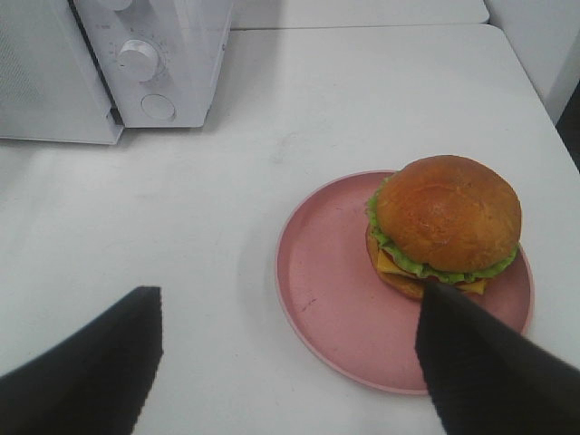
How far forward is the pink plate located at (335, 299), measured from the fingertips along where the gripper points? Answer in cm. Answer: Looks like 22.6 centimetres.
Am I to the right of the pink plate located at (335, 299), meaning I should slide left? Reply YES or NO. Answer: NO.
